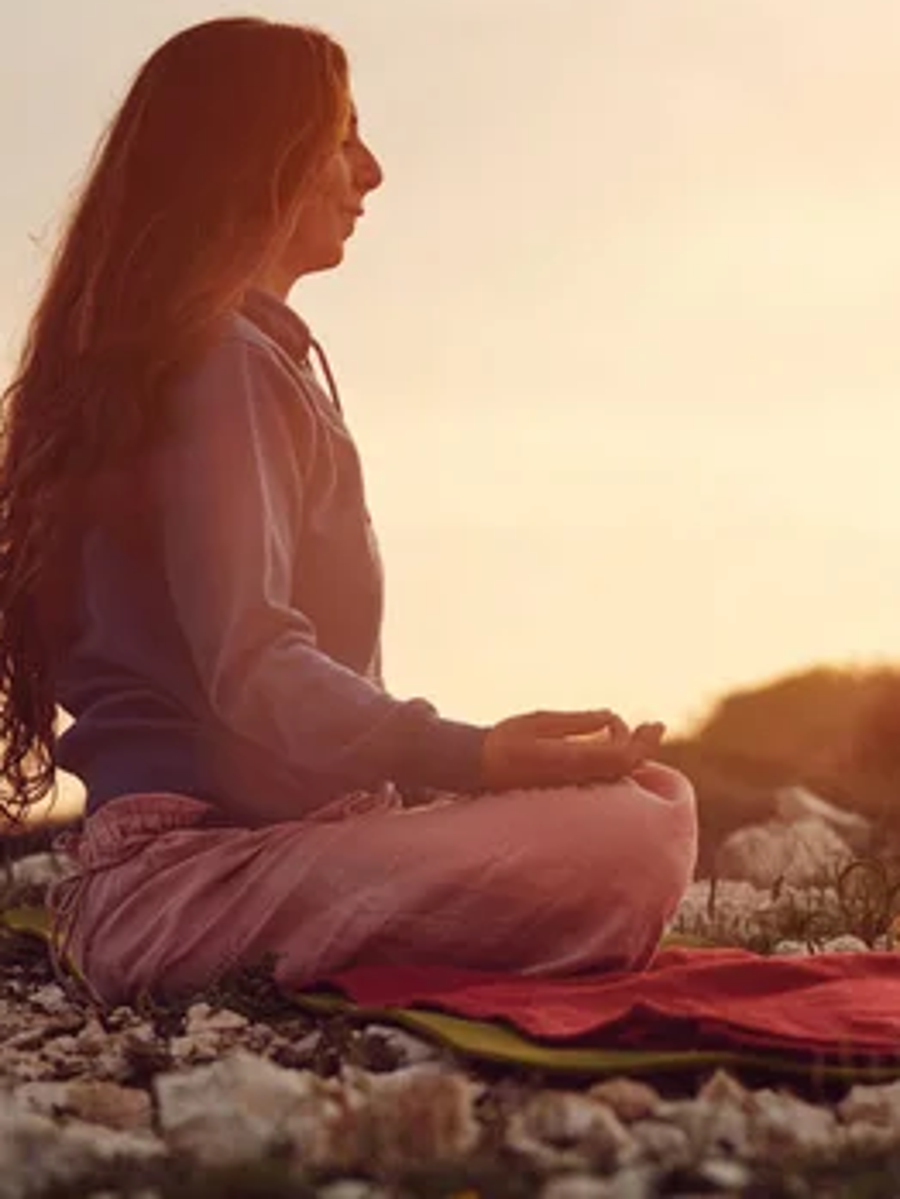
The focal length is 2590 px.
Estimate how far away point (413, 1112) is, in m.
4.54
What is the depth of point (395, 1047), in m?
5.62
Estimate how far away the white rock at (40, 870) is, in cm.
1065.6
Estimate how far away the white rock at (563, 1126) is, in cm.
462.5
